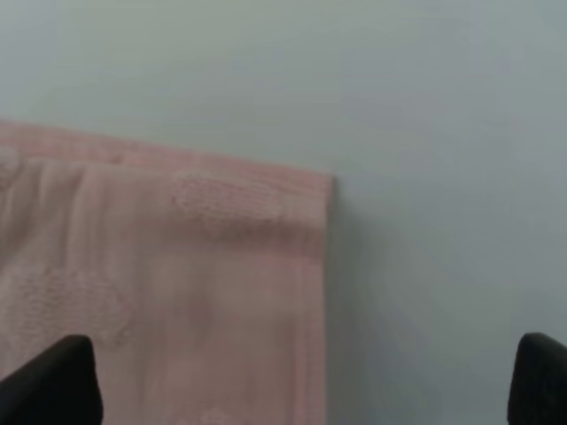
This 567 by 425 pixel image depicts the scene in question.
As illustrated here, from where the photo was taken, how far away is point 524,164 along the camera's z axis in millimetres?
246

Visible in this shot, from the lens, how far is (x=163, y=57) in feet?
0.691

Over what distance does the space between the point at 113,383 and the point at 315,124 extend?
0.406ft

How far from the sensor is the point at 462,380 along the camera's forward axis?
0.729 feet

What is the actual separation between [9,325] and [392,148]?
160mm

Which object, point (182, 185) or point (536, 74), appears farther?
point (536, 74)

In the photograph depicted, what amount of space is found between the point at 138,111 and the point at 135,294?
0.227 feet

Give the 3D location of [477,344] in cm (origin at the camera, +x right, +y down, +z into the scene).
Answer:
(8.0, 5.4, 22.6)

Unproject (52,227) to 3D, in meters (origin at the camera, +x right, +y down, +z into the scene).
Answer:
(-0.079, 0.005, 0.183)

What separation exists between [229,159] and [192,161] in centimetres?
1.4

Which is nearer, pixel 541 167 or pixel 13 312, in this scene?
pixel 13 312

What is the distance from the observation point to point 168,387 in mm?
182

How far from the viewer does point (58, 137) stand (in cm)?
19.6

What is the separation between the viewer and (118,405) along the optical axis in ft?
0.576

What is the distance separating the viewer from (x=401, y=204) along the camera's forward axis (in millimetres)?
228

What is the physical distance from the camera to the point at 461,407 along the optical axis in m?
0.220

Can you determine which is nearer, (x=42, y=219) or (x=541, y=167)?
(x=42, y=219)

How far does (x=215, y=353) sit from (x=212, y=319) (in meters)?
0.012

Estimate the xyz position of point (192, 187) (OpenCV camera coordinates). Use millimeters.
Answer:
(-33, -10, 190)

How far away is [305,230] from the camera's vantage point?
0.199 meters

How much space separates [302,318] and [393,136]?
0.089 metres
